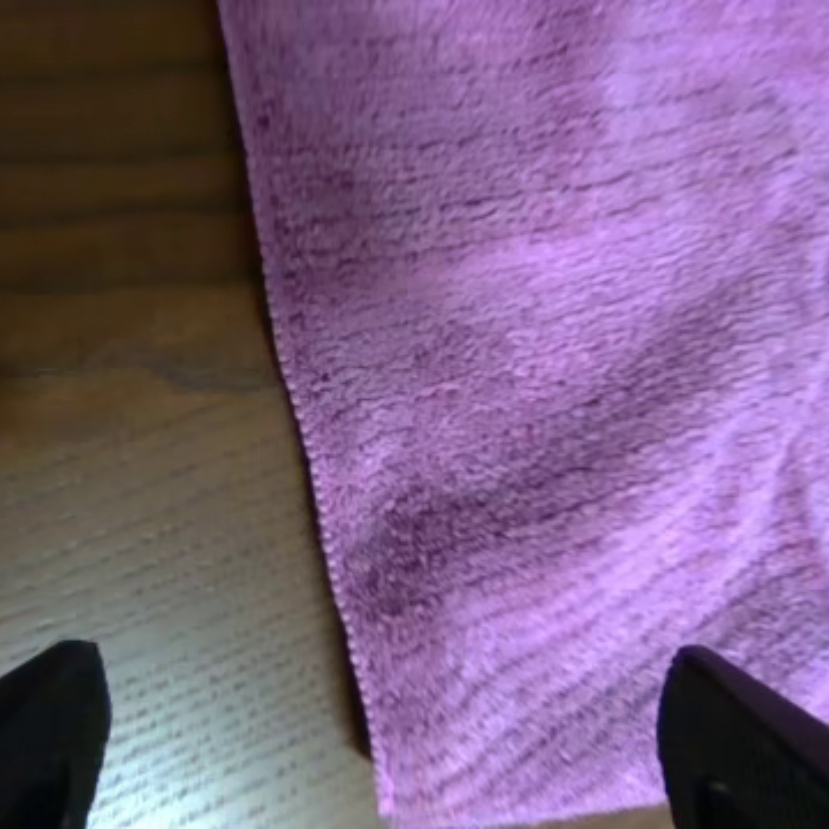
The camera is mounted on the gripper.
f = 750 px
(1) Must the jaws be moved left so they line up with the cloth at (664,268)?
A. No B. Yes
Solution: A. No
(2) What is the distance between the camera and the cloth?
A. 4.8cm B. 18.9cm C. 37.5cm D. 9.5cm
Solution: B. 18.9cm
